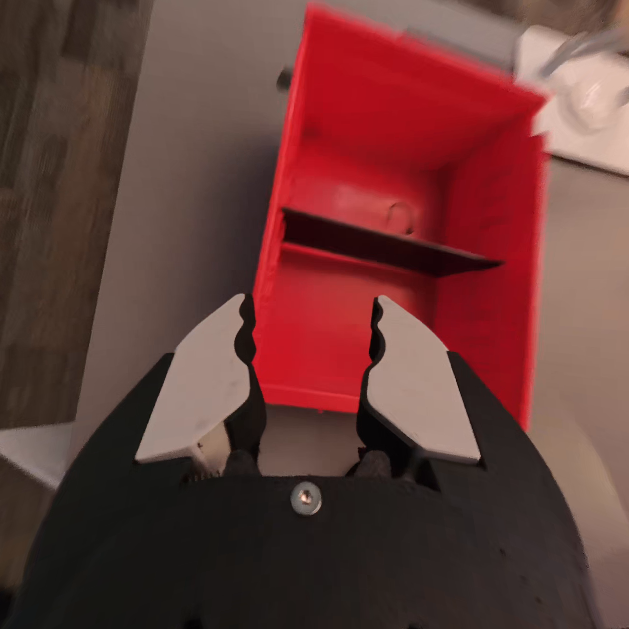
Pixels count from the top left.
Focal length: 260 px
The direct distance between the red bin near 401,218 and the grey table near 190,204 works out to 22.8 cm.
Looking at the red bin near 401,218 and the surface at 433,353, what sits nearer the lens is the surface at 433,353.
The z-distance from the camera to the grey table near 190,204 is 26.2 cm.
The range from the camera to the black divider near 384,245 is 24.0 cm.
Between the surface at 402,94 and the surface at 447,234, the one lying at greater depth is the surface at 447,234.
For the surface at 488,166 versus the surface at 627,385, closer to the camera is the surface at 488,166.
